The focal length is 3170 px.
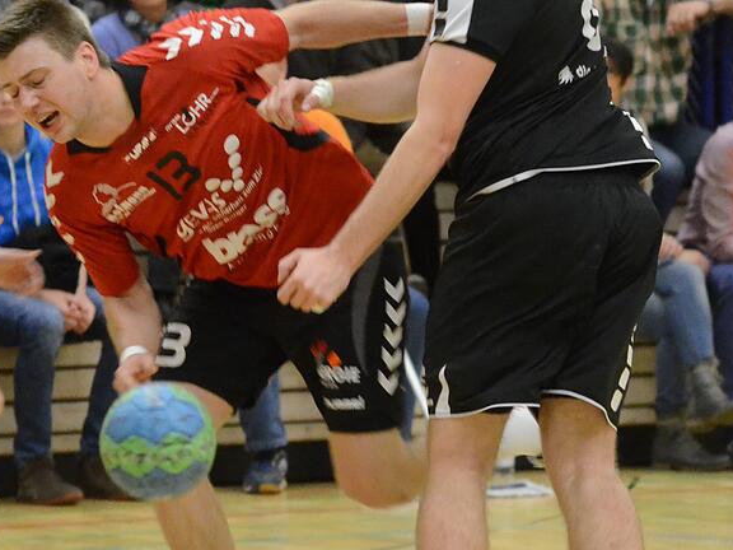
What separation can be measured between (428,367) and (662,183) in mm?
9928

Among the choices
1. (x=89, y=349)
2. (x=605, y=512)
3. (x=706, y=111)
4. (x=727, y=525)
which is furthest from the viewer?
(x=706, y=111)

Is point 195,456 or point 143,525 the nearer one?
point 195,456

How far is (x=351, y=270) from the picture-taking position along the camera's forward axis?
6.63 m

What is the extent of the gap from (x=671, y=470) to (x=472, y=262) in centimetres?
974

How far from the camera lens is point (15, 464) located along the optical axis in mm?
14461

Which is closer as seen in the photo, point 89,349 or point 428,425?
point 428,425

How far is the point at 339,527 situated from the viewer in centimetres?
1244

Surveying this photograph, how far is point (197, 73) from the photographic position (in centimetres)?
815

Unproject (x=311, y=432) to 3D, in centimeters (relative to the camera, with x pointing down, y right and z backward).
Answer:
(78, -28, -1577)

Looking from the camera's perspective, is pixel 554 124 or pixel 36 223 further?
pixel 36 223

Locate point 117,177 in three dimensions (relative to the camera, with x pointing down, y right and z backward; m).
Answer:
(-0.25, -0.64, -8.15)

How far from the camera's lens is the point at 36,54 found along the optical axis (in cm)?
782

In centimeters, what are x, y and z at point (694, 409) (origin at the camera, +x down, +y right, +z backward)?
(67, 163, -1584)

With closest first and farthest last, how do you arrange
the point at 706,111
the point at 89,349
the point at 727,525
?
the point at 727,525 → the point at 89,349 → the point at 706,111

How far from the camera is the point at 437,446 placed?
690cm

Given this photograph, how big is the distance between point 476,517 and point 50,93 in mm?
1743

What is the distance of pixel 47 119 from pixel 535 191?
5.21ft

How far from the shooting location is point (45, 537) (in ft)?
39.2

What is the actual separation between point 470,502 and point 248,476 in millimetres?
8167

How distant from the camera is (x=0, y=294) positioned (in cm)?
1394

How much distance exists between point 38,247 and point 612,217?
760 centimetres

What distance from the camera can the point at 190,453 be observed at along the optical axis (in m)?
7.18
